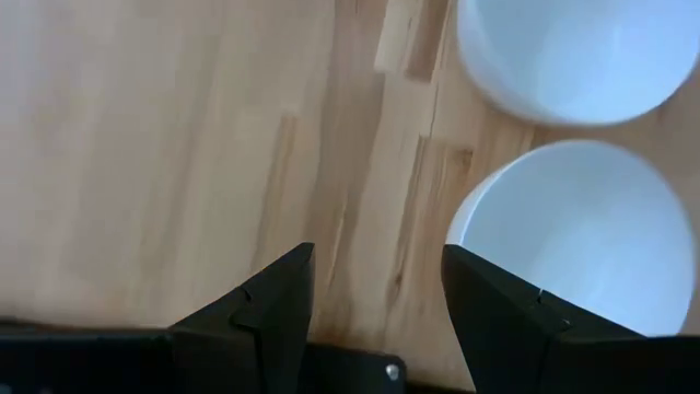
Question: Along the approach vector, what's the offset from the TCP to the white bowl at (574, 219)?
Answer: Still 13.0 cm.

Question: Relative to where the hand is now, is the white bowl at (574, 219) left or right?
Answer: Should be right.

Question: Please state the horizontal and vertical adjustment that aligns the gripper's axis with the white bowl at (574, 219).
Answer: You'd move 14.5 cm right and 4.2 cm down.

